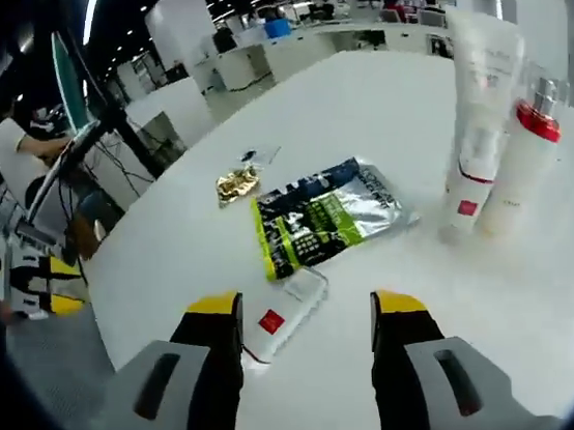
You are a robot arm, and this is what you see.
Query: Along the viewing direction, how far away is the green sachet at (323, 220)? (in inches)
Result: around 8.5 inches
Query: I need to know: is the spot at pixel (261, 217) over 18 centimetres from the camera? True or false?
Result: true
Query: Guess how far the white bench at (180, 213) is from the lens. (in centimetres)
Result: around 29.7 centimetres
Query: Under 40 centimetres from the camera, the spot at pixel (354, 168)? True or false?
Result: true
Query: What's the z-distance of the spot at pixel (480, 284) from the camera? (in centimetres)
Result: around 12.6 centimetres
